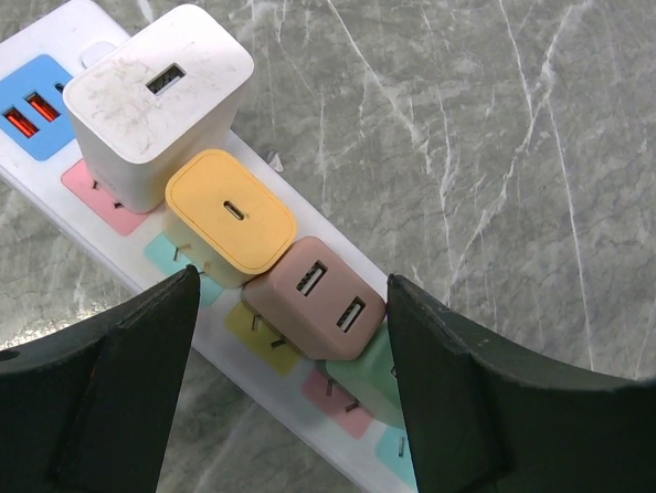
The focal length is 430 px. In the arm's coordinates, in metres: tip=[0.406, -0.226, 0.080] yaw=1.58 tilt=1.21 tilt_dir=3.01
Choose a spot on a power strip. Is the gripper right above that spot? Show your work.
Power strip: pixel (78, 33)
Going straight down, the gripper lands at: (291, 281)
Offset right in the image ≈ -0.087 m
Offset up in the image ≈ 0.103 m
Image right, in the arm's axes = (cos(yaw), sin(yaw)) = (cos(1.58), sin(1.58)) = (-0.009, 1.000)
Image up, in the arm's axes = (-sin(yaw), cos(yaw)) = (-1.000, -0.009)
Move = offset right * image right + offset up * image up = -0.087 * (-0.009, 1.000) + 0.103 * (-1.000, -0.009) = (-0.102, -0.088) m
New position = tip + move = (0.406, -0.226) + (-0.102, -0.088) = (0.304, -0.314) m
Distance to move = sqrt((-0.102)^2 + (-0.088)^2) = 0.135 m
Lined up (within 0.02 m)? 0.135 >= 0.02, so no
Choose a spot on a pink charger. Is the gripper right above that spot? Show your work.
Pink charger: pixel (311, 296)
Going straight down, the gripper lands at: (291, 281)
Offset right in the image ≈ 0.004 m
Offset up in the image ≈ -0.006 m
Image right, in the arm's axes = (cos(yaw), sin(yaw)) = (cos(1.58), sin(1.58)) = (-0.009, 1.000)
Image up, in the arm's axes = (-sin(yaw), cos(yaw)) = (-1.000, -0.009)
Move = offset right * image right + offset up * image up = 0.004 * (-0.009, 1.000) + (-0.006) * (-1.000, -0.009) = (0.006, 0.004) m
New position = tip + move = (0.406, -0.226) + (0.006, 0.004) = (0.412, -0.222) m
Distance to move = sqrt(0.006^2 + 0.004^2) = 0.007 m
Lined up (within 0.02 m)? 0.007 < 0.02, so yes
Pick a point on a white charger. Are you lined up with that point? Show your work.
White charger: pixel (159, 101)
Going straight down, the gripper lands at: (291, 281)
Offset right in the image ≈ -0.050 m
Offset up in the image ≈ 0.045 m
Image right, in the arm's axes = (cos(yaw), sin(yaw)) = (cos(1.58), sin(1.58)) = (-0.009, 1.000)
Image up, in the arm's axes = (-sin(yaw), cos(yaw)) = (-1.000, -0.009)
Move = offset right * image right + offset up * image up = -0.050 * (-0.009, 1.000) + 0.045 * (-1.000, -0.009) = (-0.045, -0.050) m
New position = tip + move = (0.406, -0.226) + (-0.045, -0.050) = (0.361, -0.276) m
Distance to move = sqrt((-0.045)^2 + (-0.050)^2) = 0.067 m
Lined up (within 0.02 m)? 0.067 >= 0.02, so no
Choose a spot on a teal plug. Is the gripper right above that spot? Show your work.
Teal plug: pixel (368, 377)
Going straight down, the gripper lands at: (291, 281)
Offset right in the image ≈ 0.025 m
Offset up in the image ≈ -0.031 m
Image right, in the arm's axes = (cos(yaw), sin(yaw)) = (cos(1.58), sin(1.58)) = (-0.009, 1.000)
Image up, in the arm's axes = (-sin(yaw), cos(yaw)) = (-1.000, -0.009)
Move = offset right * image right + offset up * image up = 0.025 * (-0.009, 1.000) + (-0.031) * (-1.000, -0.009) = (0.031, 0.025) m
New position = tip + move = (0.406, -0.226) + (0.031, 0.025) = (0.437, -0.201) m
Distance to move = sqrt(0.031^2 + 0.025^2) = 0.040 m
Lined up (within 0.02 m)? 0.040 >= 0.02, so no
